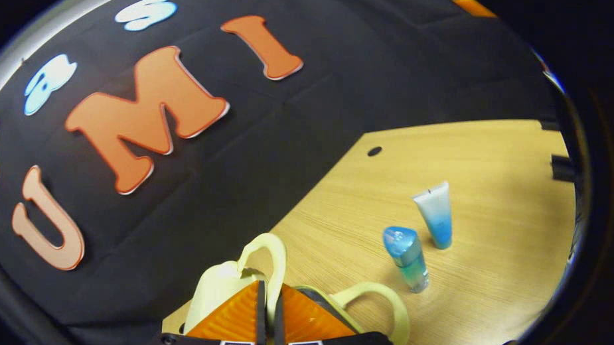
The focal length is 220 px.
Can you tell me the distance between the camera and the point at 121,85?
1.095ft

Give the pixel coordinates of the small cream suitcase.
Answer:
(212, 282)

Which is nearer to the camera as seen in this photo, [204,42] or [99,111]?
[99,111]

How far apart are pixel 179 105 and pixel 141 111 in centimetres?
9.9

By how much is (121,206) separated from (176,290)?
33.0 cm

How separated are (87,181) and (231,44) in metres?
0.581

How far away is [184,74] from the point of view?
42.7cm

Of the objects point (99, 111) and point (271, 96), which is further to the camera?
point (271, 96)

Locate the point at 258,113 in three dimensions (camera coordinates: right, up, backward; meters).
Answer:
(-0.128, 0.187, -0.558)

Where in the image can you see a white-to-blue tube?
(435,215)

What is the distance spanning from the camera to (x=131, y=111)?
1.194 ft

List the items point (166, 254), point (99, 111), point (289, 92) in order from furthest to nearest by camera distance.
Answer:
point (289, 92) → point (166, 254) → point (99, 111)

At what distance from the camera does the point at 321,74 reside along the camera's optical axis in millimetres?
663

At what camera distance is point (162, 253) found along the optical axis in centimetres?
43.1

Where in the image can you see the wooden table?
[481, 161]

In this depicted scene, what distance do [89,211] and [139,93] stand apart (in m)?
0.370

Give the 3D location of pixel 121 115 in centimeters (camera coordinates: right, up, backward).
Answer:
(-43.2, 17.7, -34.9)

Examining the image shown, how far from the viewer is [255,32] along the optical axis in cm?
52.5

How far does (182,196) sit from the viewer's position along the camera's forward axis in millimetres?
463

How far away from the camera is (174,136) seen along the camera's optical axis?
434 millimetres

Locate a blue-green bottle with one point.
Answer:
[407, 259]
